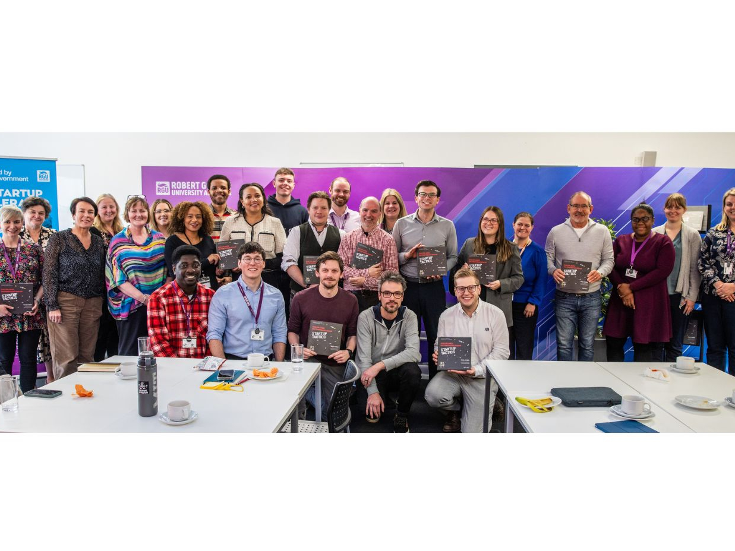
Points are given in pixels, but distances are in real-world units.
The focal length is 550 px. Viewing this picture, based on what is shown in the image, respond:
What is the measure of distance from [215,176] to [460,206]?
2387 millimetres

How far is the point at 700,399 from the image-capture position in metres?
2.55

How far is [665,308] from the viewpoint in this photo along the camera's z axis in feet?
14.7

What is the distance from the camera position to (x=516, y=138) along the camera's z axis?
7.65 meters

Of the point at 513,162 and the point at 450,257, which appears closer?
the point at 450,257

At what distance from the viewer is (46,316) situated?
4301 millimetres

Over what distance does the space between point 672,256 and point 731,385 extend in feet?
5.82

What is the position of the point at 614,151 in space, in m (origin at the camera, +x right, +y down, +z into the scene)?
(3.46, -1.74, 7.65)

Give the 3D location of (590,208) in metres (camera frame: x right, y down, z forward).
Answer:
(1.89, -0.57, 4.62)

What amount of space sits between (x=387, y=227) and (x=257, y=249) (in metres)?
1.40

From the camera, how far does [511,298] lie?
4.54 m

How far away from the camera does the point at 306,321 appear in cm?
373

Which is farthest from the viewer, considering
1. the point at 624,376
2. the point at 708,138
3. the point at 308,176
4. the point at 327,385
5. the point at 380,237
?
the point at 708,138

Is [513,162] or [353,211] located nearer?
[353,211]

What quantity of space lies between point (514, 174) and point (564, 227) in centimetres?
104

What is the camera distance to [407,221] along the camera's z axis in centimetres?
459

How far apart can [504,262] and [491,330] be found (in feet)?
3.41

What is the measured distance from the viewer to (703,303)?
4515mm

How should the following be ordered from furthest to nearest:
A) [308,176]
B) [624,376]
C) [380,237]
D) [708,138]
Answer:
[708,138] → [308,176] → [380,237] → [624,376]

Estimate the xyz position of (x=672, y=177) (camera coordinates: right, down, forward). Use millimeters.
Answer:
(3073, -991, 5486)

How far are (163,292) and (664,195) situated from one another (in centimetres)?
484

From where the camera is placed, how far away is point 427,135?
761cm

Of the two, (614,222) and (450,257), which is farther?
(614,222)
